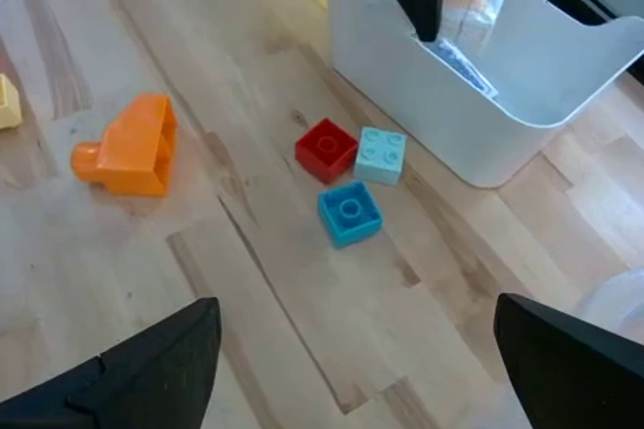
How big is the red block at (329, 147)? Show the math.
Physical size ≈ 3.7 cm
Edge pixels: (307, 170), (345, 132)
Apparent size = √((345 - 307)² + (170 - 132)²) = 54 px
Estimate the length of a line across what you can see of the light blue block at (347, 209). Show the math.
Physical size ≈ 3.7 cm
Edge pixels: (337, 188), (363, 240)
Apparent size = √((363 - 337)² + (240 - 188)²) = 58 px
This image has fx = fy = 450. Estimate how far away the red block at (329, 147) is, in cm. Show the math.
Distance = focal length × physical size / apparent size = 450 × 3.7 / 54 = 30.8 cm
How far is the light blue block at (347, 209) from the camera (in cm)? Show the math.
Distance = focal length × physical size / apparent size = 450 × 3.7 / 58 = 28.7 cm
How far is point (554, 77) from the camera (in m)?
0.350
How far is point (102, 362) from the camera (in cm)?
7.2
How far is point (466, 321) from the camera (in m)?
0.284
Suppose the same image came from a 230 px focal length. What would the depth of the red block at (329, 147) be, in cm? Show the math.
Distance = focal length × physical size / apparent size = 230 × 3.7 / 54 = 15.8 cm
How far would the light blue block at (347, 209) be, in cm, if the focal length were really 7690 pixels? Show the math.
Distance = focal length × physical size / apparent size = 7690 × 3.7 / 58 = 490.6 cm
